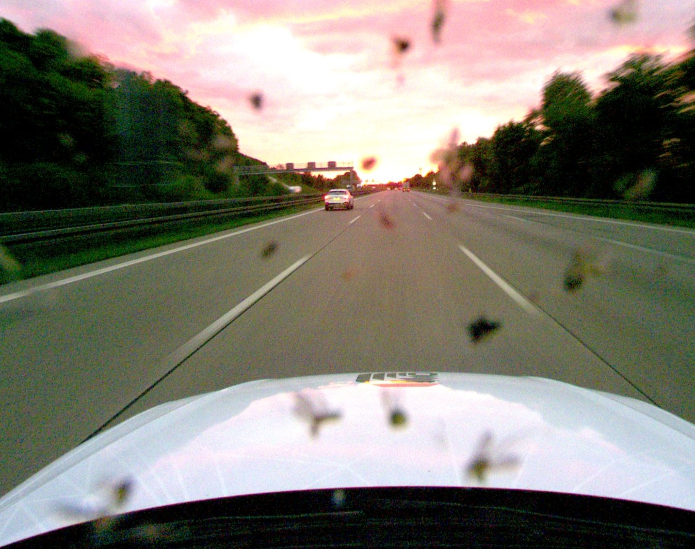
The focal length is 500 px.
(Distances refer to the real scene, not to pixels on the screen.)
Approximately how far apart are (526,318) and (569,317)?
0.51m

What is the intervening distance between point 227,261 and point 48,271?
3314mm

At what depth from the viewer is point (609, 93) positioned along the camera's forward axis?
27282mm

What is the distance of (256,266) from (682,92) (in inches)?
846

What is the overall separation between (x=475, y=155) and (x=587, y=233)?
6304 centimetres

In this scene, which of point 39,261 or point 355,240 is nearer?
point 39,261

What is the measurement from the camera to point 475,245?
42.3 feet

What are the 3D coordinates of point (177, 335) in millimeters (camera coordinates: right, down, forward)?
(-1780, 601, 5721)

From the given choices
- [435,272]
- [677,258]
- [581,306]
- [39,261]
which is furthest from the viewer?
[39,261]

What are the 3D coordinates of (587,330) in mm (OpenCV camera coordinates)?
(2521, 574, 5211)

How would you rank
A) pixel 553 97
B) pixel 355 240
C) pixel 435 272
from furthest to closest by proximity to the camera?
1. pixel 553 97
2. pixel 355 240
3. pixel 435 272

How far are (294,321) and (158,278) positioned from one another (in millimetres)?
4347

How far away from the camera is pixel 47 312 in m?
7.11

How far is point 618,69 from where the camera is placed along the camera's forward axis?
25.7m

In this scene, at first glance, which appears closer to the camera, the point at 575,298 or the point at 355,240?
the point at 575,298

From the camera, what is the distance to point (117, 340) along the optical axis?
562 centimetres

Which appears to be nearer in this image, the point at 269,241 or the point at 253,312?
the point at 253,312

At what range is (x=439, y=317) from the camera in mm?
5983

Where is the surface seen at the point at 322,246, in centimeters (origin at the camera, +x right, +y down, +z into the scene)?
(-64, -79, 1371)

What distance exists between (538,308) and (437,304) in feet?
4.20

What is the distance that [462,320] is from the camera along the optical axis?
586 centimetres

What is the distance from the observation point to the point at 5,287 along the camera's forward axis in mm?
9086

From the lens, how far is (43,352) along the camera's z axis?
5386 millimetres
